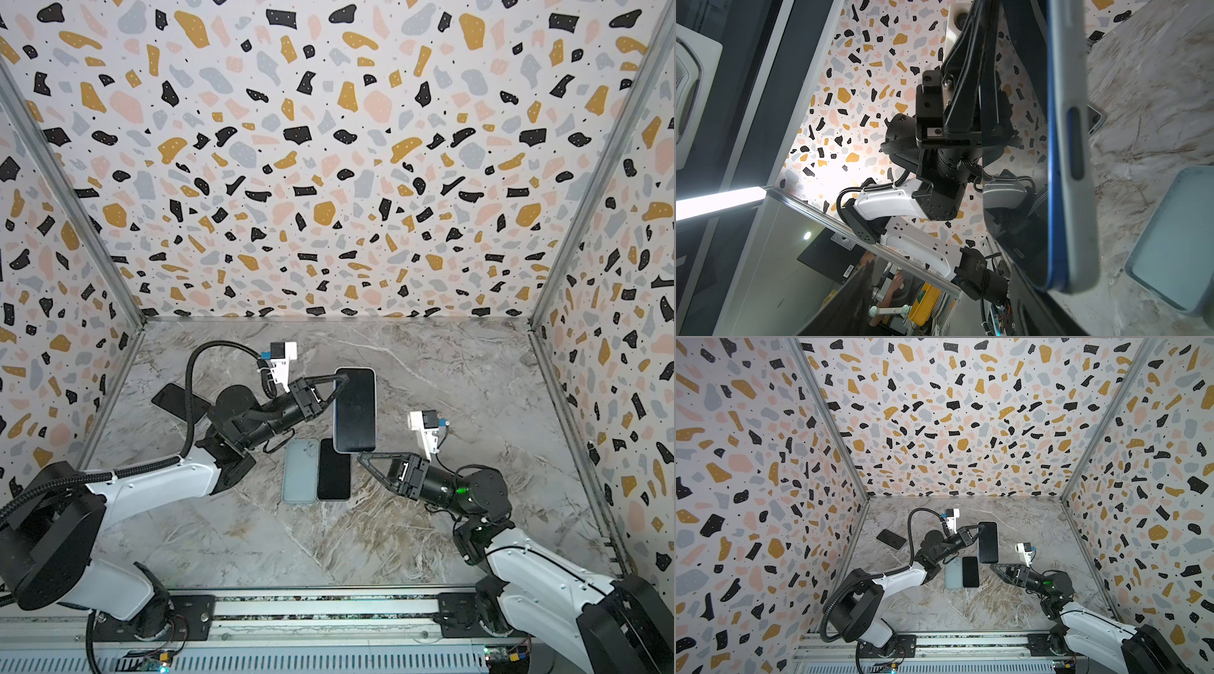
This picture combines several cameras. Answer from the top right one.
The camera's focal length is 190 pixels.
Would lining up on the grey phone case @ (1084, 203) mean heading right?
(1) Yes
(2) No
1
